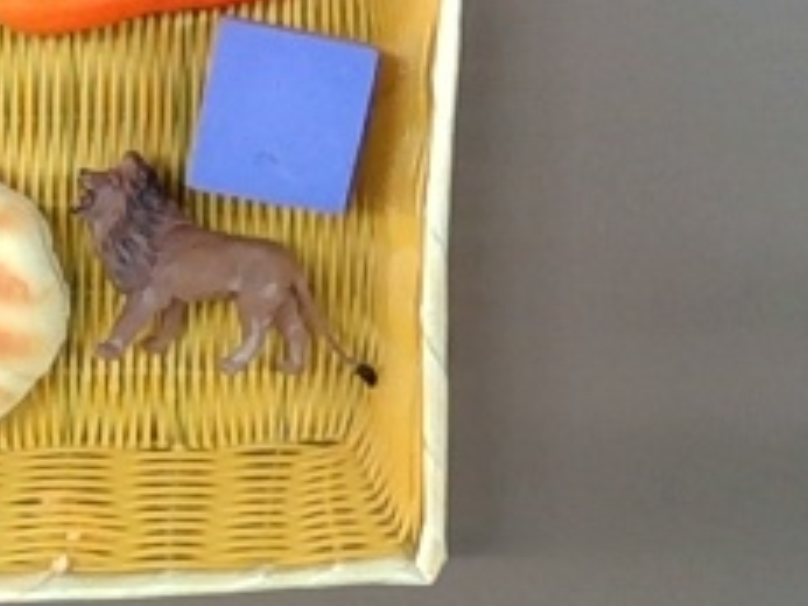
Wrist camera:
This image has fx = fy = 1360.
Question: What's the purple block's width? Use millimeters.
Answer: 58 mm.

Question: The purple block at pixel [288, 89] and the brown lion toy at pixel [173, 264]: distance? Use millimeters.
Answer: 88 mm.

